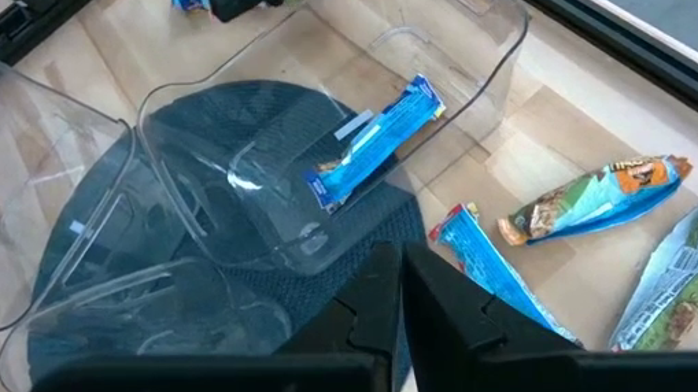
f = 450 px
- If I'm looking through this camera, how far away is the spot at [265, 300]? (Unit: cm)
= 36.7
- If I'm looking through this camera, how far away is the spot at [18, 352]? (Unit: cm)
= 42.6
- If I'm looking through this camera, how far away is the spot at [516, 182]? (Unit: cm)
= 34.1
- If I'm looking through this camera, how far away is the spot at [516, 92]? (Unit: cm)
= 36.6
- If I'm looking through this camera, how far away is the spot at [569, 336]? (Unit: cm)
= 29.2
